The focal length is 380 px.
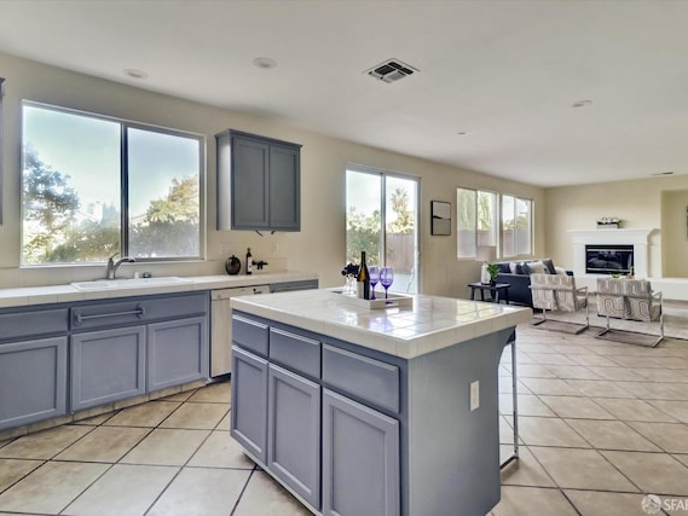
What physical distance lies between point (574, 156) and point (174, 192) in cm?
600

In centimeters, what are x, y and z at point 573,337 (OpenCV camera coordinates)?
(298, 103, 497)

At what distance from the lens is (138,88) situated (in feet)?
10.8

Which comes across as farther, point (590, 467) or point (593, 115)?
point (593, 115)

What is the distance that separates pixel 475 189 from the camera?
746 cm

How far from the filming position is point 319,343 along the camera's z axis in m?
1.62

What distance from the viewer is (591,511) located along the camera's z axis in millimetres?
1786

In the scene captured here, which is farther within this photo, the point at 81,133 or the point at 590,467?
the point at 81,133

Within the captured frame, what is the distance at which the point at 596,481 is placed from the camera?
2.01m

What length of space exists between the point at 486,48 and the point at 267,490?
10.2ft

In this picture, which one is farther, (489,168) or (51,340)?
(489,168)

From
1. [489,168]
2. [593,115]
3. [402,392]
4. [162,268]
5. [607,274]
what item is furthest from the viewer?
[607,274]

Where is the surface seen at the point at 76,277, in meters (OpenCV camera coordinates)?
(-2.13, 0.15, 2.97)

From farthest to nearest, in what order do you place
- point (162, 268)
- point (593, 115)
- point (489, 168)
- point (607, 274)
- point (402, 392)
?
point (607, 274) > point (489, 168) > point (593, 115) > point (162, 268) > point (402, 392)

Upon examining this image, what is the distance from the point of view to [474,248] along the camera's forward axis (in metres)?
7.53

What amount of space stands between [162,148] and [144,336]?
1.79 m

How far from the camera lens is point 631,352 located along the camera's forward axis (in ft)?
14.2

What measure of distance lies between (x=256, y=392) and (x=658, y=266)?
9504mm

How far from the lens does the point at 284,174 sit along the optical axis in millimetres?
3970

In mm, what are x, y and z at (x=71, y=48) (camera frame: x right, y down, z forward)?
(-1912, -1470, 2616)

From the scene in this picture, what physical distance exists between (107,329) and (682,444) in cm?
381

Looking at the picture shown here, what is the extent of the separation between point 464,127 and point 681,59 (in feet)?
6.47

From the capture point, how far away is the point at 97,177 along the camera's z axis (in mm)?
3138
